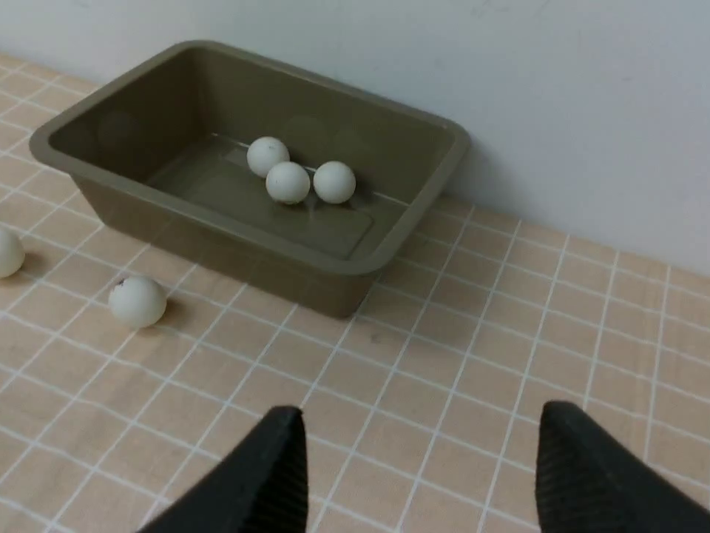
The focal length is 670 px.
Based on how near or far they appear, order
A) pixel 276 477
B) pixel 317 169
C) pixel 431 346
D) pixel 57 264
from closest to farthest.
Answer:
1. pixel 276 477
2. pixel 431 346
3. pixel 57 264
4. pixel 317 169

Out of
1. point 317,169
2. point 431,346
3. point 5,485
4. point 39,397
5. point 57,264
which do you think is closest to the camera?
point 5,485

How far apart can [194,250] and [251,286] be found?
5.4 centimetres

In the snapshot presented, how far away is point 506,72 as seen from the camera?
0.572 meters

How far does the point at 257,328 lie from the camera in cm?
54.2

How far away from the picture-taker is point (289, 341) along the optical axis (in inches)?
21.01

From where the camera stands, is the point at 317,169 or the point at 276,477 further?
the point at 317,169

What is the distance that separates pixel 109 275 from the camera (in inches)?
22.77

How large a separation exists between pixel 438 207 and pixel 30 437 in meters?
0.402

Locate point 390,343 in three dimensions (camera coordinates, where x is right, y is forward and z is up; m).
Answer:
(0.028, 0.537, -0.062)

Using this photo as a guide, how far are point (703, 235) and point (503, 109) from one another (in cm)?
21.6

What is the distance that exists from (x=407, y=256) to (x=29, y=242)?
327mm

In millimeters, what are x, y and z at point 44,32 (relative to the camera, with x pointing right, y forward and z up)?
(-337, 766, 255)

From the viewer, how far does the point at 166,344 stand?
526 millimetres

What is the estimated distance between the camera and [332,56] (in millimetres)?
634

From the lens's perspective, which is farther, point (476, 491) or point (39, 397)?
point (39, 397)

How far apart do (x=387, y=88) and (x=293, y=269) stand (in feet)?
0.725

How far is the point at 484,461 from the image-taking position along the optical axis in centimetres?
46.3

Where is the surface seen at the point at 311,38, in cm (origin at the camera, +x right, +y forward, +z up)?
(-3.9, 63.1, 21.0)

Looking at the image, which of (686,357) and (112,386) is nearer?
(112,386)

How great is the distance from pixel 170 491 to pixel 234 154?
370mm

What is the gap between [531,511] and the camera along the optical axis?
437 millimetres

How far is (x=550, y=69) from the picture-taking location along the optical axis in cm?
55.4
